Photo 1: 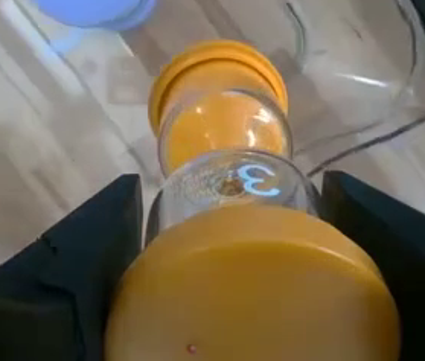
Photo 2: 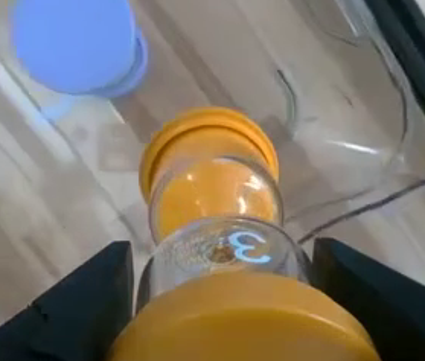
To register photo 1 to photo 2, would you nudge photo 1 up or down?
down

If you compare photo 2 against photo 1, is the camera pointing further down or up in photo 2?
up

